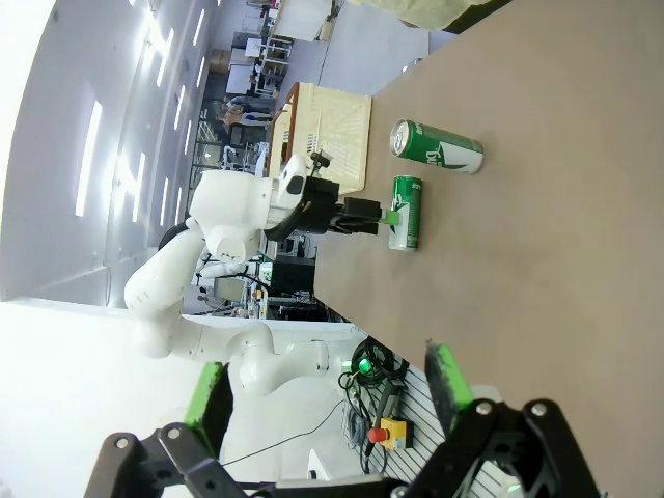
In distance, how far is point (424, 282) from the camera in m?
0.640

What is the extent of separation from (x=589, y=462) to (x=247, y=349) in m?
0.917

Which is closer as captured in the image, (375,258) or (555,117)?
(555,117)

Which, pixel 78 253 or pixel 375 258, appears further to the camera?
pixel 78 253

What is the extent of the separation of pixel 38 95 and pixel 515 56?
2.753 m

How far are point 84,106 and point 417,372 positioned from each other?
3366 mm

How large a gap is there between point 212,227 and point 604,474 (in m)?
0.626

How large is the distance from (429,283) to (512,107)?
32.4cm

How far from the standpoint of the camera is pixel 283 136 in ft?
3.610

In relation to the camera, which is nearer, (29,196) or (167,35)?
(29,196)

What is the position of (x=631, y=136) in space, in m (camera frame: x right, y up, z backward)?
(0.303, 0.121, -0.271)

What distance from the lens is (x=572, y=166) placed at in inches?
13.82

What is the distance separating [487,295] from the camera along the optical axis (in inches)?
18.99

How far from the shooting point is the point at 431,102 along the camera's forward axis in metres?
0.650

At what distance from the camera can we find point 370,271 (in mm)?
857

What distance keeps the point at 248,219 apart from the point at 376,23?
3.221m

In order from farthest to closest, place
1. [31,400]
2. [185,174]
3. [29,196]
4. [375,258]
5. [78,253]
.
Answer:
[185,174], [78,253], [29,196], [31,400], [375,258]

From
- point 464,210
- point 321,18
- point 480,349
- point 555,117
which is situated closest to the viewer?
point 555,117

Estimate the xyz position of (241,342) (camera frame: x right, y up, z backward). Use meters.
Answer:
(-0.265, -0.253, -1.044)

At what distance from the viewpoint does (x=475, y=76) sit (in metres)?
0.519

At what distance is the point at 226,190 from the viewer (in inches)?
21.79

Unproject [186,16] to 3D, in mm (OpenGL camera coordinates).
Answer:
(-2355, 3900, -4781)

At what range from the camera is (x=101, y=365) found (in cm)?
162.0
